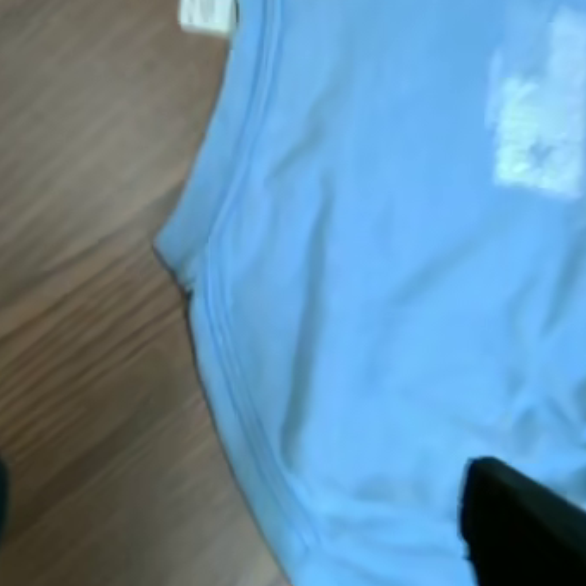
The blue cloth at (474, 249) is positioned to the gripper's right.
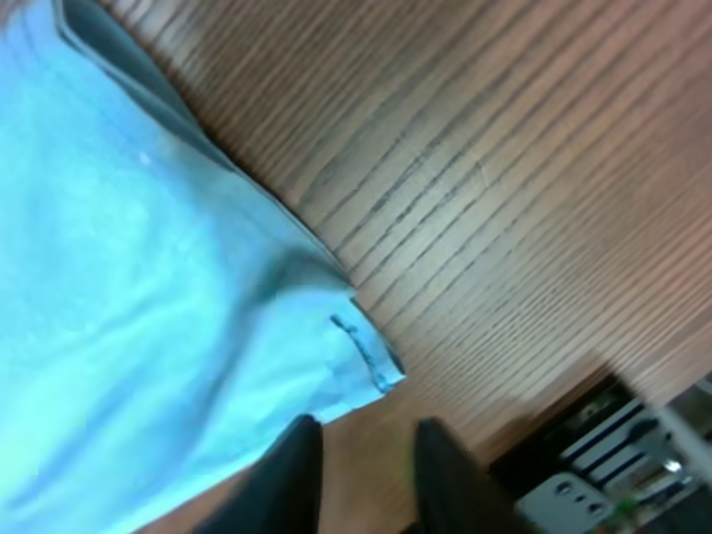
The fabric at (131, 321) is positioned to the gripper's left.
